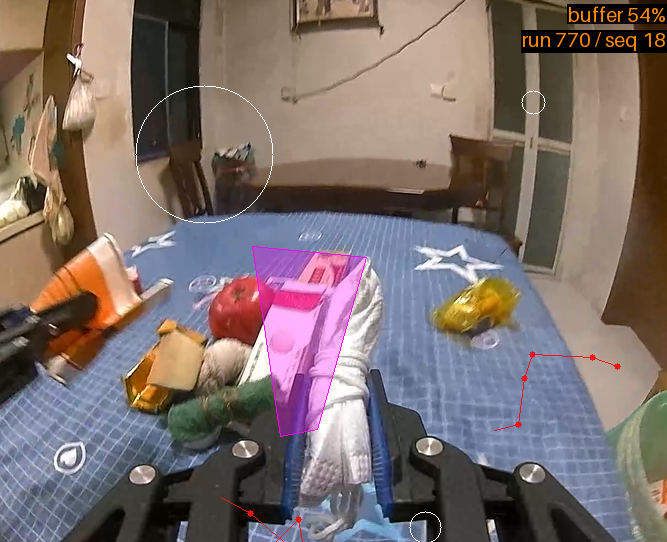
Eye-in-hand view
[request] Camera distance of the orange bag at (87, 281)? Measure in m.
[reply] About 0.157 m.
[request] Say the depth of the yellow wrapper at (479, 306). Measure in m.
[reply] About 0.343 m.
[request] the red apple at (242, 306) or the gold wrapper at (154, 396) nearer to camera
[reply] The gold wrapper.
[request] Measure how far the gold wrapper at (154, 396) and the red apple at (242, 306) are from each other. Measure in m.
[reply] About 0.118 m.
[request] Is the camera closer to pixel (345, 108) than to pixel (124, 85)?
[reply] No.
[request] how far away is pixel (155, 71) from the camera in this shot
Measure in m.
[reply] About 1.633 m.
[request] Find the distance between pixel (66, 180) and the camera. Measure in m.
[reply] About 1.174 m.
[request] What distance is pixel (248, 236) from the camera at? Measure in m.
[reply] About 0.667 m.
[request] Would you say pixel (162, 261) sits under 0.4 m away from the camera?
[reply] No.
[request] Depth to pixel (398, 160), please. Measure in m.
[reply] About 2.136 m.
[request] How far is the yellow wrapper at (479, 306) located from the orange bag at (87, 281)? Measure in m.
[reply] About 0.354 m.
